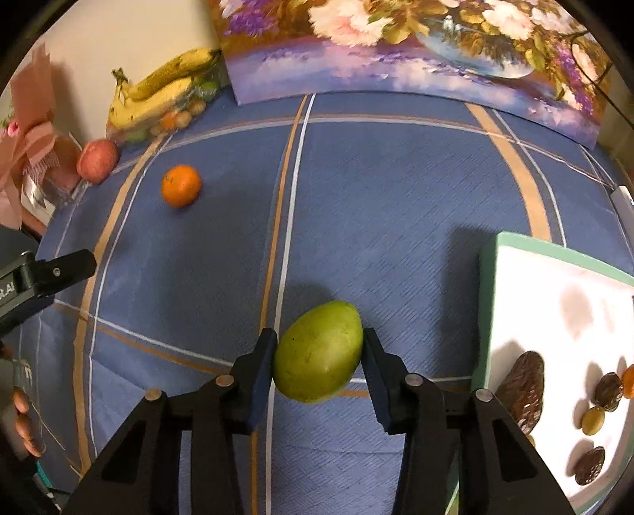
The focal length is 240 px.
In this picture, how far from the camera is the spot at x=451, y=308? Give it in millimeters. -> 131 mm
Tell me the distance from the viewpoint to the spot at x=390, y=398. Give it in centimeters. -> 7.0 cm
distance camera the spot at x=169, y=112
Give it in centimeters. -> 23.4 cm
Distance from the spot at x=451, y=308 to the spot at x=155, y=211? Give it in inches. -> 10.4 in
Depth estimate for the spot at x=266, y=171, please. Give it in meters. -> 0.190 m
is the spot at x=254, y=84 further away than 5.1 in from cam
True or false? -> True
